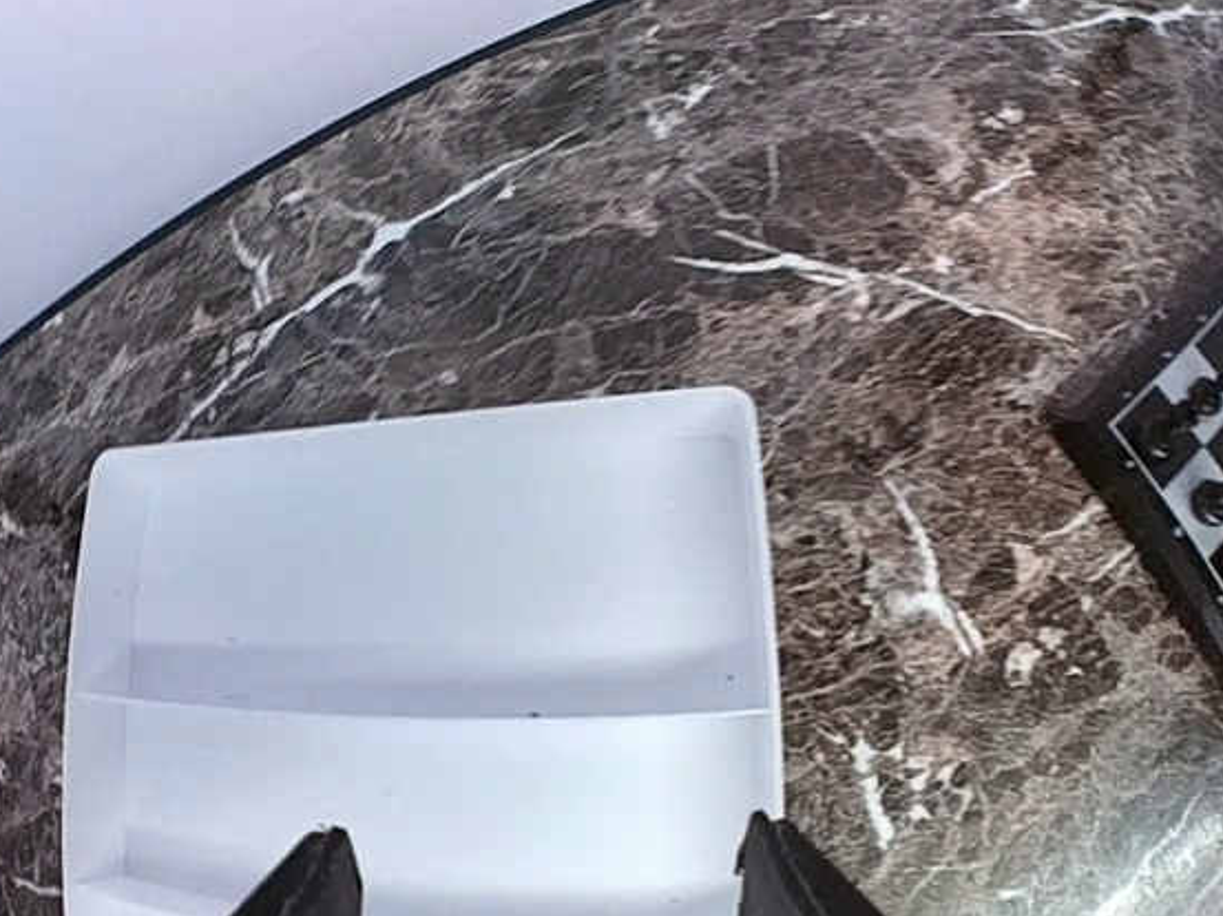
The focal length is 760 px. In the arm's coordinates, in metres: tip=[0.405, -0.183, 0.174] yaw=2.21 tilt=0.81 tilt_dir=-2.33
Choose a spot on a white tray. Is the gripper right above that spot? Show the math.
White tray: pixel (469, 638)
Where the gripper would land: (633, 796)
Gap right in the picture ≈ -0.056 m
Gap up in the picture ≈ 0.058 m
Picture right, in the arm's axes = (cos(yaw), sin(yaw)) = (cos(2.21), sin(2.21)) = (-0.597, 0.803)
Picture up, in the arm's axes = (-sin(yaw), cos(yaw)) = (-0.803, -0.597)
Move = gap right × picture right + gap up × picture up = -0.056 × (-0.597, 0.803) + 0.058 × (-0.803, -0.597) = (-0.013, -0.080) m
New position = tip + move = (0.405, -0.183) + (-0.013, -0.080) = (0.392, -0.263) m
Distance to move = √((-0.013)² + (-0.080)²) = 0.081 m
Lined up (within 0.02 m)? 0.081 ≥ 0.02, so no
